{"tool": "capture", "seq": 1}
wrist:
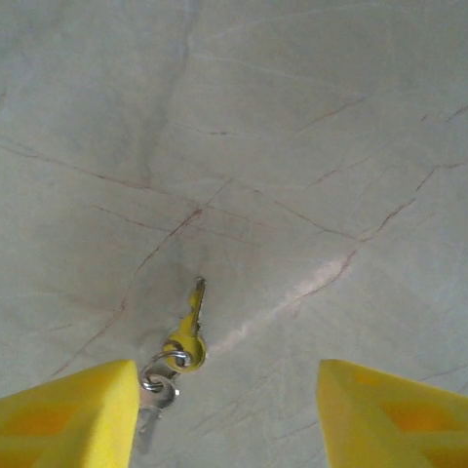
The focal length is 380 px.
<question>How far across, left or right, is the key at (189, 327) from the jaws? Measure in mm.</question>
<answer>Left: 12 millimetres.</answer>
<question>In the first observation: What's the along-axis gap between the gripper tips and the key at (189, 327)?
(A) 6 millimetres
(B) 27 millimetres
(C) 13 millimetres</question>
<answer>B</answer>
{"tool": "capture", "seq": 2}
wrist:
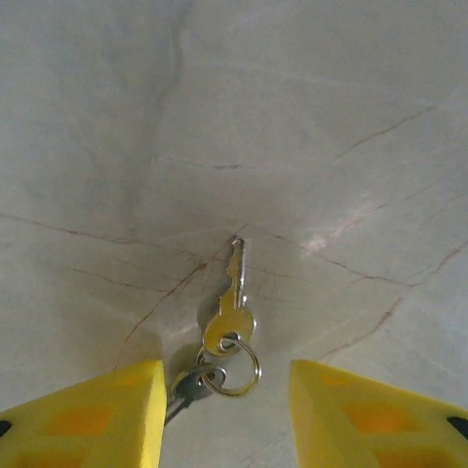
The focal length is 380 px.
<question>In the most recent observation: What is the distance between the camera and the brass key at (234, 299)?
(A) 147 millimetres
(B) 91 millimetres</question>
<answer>B</answer>
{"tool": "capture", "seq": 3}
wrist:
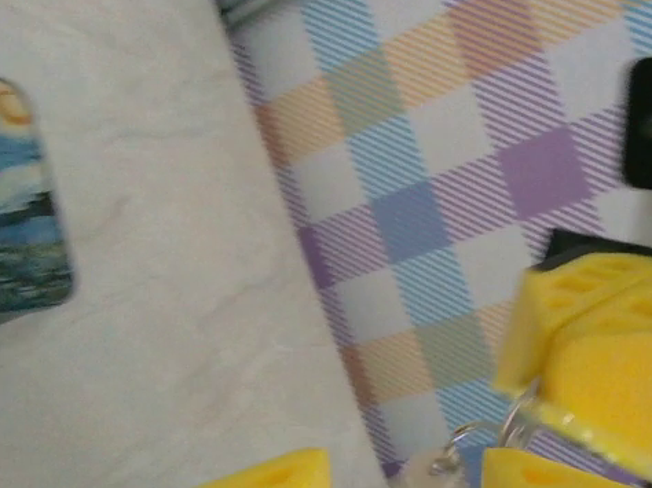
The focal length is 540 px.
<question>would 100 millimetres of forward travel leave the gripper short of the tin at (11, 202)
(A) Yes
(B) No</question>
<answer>A</answer>
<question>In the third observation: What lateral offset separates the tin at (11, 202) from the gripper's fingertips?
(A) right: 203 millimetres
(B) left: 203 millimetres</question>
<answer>B</answer>
